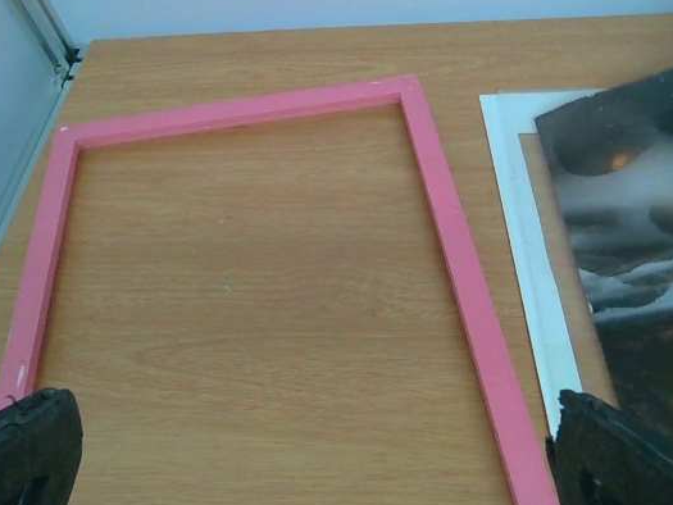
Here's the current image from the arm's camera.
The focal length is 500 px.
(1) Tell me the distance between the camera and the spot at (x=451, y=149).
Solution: 42.8cm, roughly.
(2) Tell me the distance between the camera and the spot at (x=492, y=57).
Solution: 48.6cm, roughly.
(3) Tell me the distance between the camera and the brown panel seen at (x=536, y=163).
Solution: 41.5cm, roughly.
